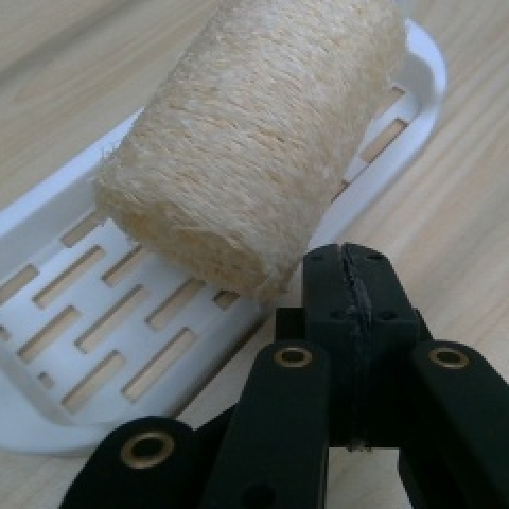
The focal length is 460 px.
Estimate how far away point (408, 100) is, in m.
0.153
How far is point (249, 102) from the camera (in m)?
0.093
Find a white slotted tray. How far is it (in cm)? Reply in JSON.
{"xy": [96, 336], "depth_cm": 11.8}
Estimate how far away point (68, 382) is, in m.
0.114
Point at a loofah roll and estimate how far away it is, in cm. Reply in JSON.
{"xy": [217, 183], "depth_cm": 8.9}
